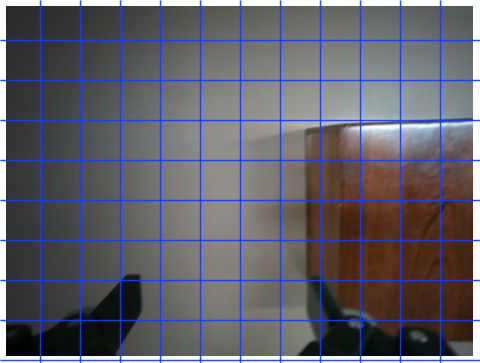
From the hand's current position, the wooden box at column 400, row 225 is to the right.
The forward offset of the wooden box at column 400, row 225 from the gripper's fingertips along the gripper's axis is 243 mm.
